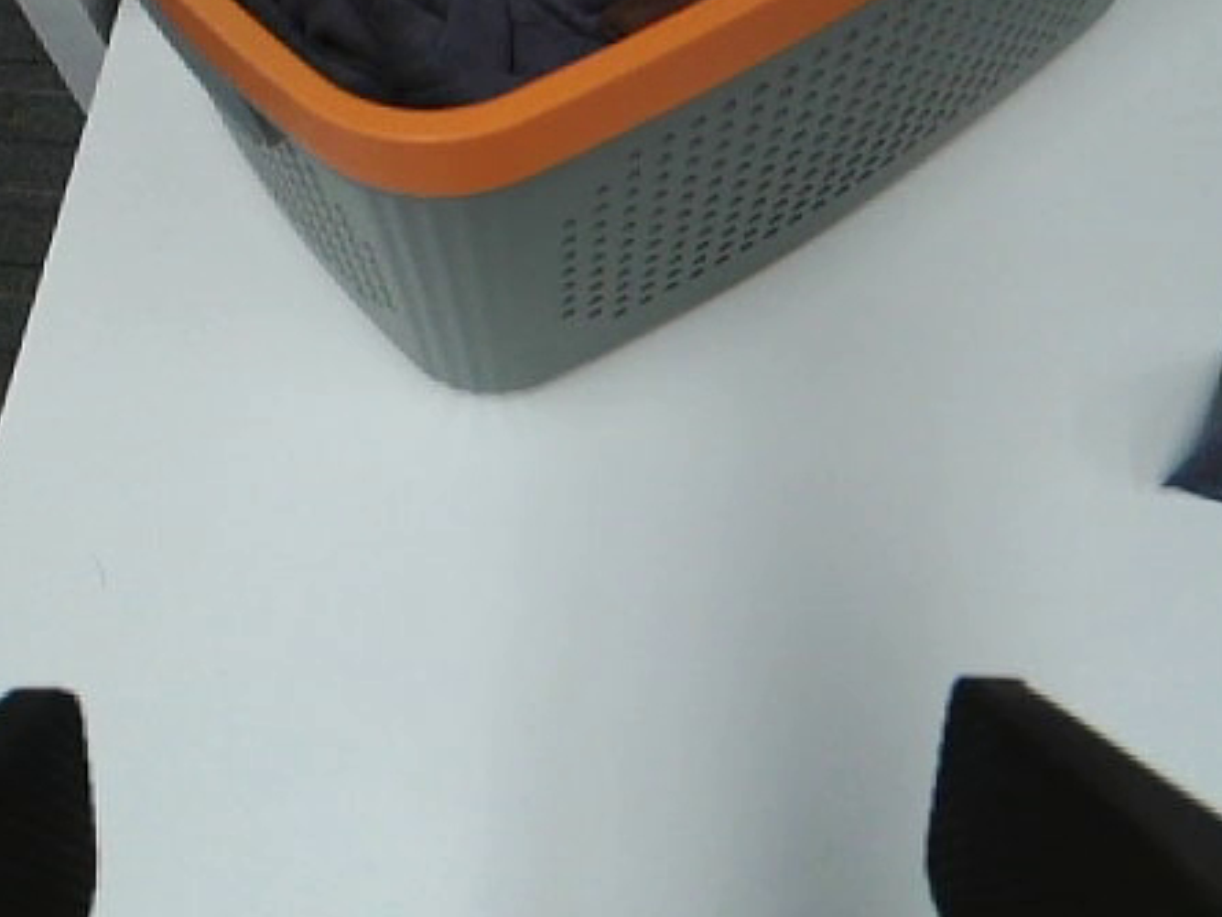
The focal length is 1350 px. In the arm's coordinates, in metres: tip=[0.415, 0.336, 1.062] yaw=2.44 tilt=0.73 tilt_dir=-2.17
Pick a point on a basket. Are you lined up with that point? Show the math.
Basket: at (523, 229)
Going straight down, the gripper lands at: (578, 898)
Error right in the image: about -0.011 m
Error up in the image: about 0.170 m
Image right, in the arm's axes = (cos(yaw), sin(yaw)) = (cos(2.44), sin(2.44)) = (-0.764, 0.645)
Image up, in the arm's axes = (-sin(yaw), cos(yaw)) = (-0.645, -0.764)
Move = error right * image right + error up * image up = -0.011 * (-0.764, 0.645) + 0.170 * (-0.645, -0.764) = (-0.101, -0.137) m
Target = tip + move = (0.415, 0.336) + (-0.101, -0.137) = (0.314, 0.199) m
Length of the move = sqrt((-0.101)^2 + (-0.137)^2) = 0.170 m
Lined up (within 0.02 m)? 0.170 >= 0.02, so no
